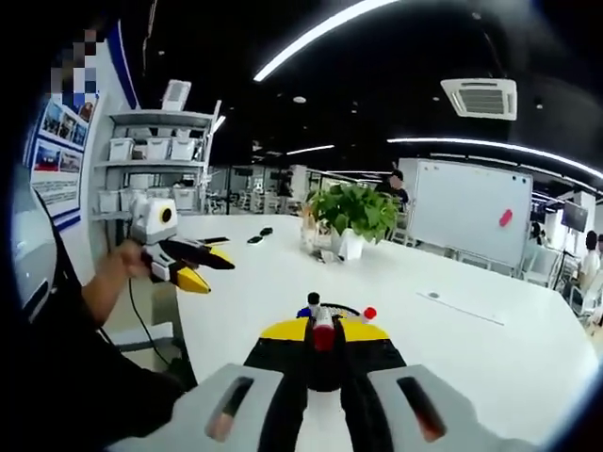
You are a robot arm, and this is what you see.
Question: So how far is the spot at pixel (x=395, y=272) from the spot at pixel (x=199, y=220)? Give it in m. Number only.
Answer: 1.32

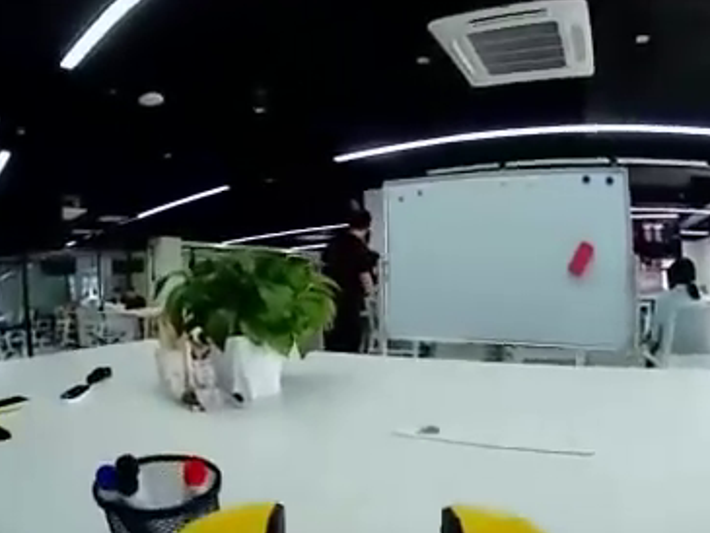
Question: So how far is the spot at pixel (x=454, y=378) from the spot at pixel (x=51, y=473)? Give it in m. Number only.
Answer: 0.84

